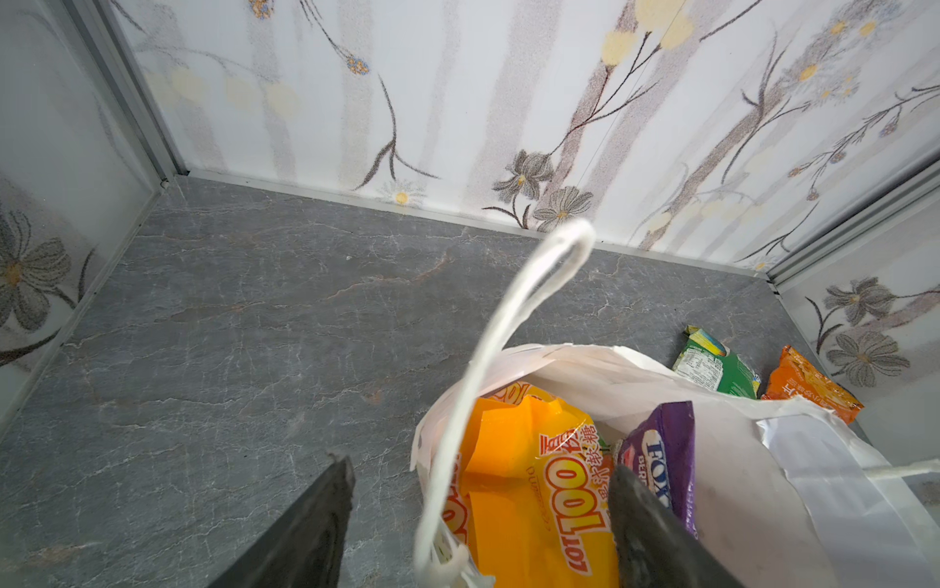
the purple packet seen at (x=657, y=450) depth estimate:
0.17 meters
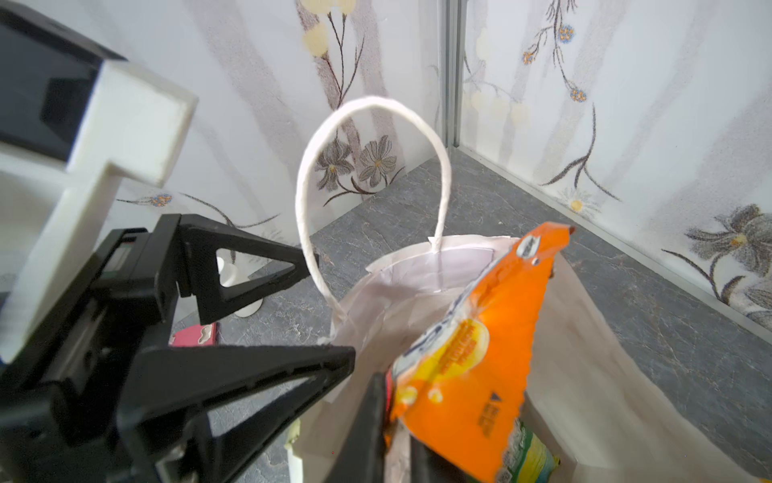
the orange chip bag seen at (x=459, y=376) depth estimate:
0.07 meters
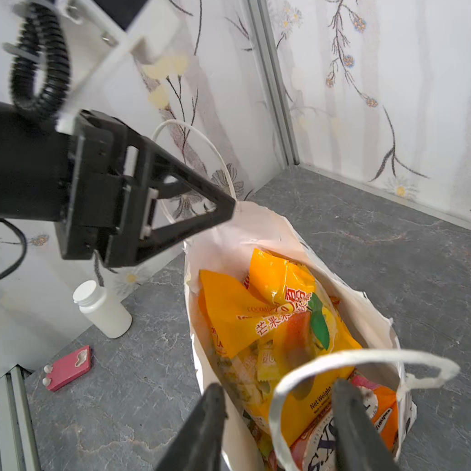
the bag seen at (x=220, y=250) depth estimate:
0.35 meters
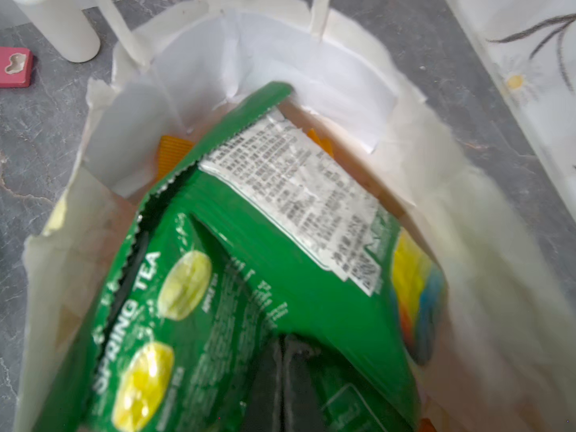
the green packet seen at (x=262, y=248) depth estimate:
0.09 meters
